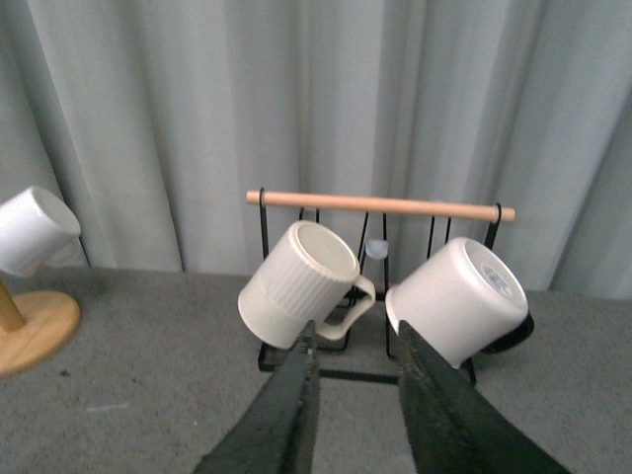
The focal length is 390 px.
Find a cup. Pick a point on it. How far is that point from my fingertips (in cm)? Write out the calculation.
Where the fingertips would meet: at (347, 330), depth: about 10.0 cm
Cup: at (310, 269), depth: about 32.0 cm
Forward = object depth - fingertip depth = 32.0 - 10.0 = 22.0 cm
Right of the fingertips: about -1.3 cm
Down from the fingertips: about 0.0 cm
Straight-line distance = sqrt(forward^2 + right^2 + down^2) = sqrt(22.0^2 + (-1.3)^2 + 0.0^2) = 22.0 cm
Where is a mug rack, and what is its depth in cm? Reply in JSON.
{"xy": [271, 357], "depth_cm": 42.3}
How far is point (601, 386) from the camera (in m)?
0.406
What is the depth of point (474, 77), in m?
0.411
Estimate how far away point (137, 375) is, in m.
0.412
